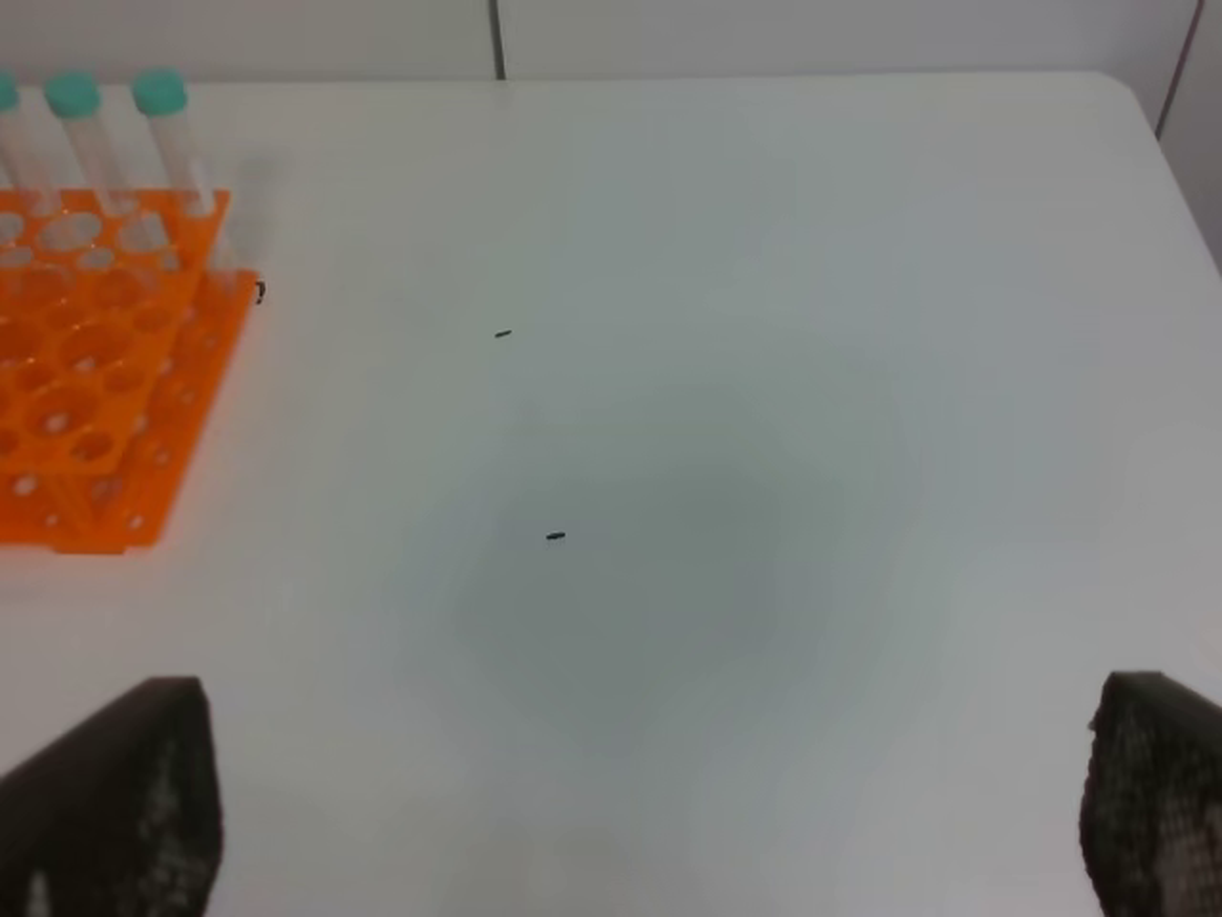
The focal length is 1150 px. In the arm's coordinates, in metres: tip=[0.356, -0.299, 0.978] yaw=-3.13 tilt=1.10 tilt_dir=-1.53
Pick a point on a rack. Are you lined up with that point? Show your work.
Rack: at (96, 363)
Spot straight below the gripper: below the picture
Error right in the picture ≈ -0.226 m
Error up in the picture ≈ 0.289 m
Picture right, in the arm's axes = (cos(yaw), sin(yaw)) = (cos(-3.13), sin(-3.13)) = (-1.000, -0.012)
Picture up, in the arm's axes = (-sin(yaw), cos(yaw)) = (0.012, -1.000)
Move = error right * picture right + error up * picture up = -0.226 * (-1.000, -0.012) + 0.289 * (0.012, -1.000) = (0.229, -0.286) m
Target = tip + move = (0.356, -0.299) + (0.229, -0.286) = (0.585, -0.585) m
Distance to move = sqrt(0.229^2 + (-0.286)^2) = 0.366 m
Lined up (within 0.02 m)? 0.366 >= 0.02, so no
